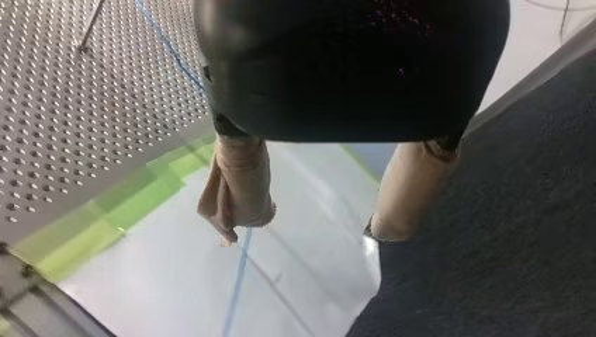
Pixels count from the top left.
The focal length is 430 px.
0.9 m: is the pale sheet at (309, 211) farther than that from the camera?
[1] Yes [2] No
[2]
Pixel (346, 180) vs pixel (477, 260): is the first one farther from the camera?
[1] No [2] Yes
[2]
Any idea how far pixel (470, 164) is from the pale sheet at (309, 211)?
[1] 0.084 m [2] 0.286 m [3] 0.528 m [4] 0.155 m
[2]
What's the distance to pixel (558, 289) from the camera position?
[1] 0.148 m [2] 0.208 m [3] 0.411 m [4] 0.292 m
[3]
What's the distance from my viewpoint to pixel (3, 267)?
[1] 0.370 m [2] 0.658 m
[1]
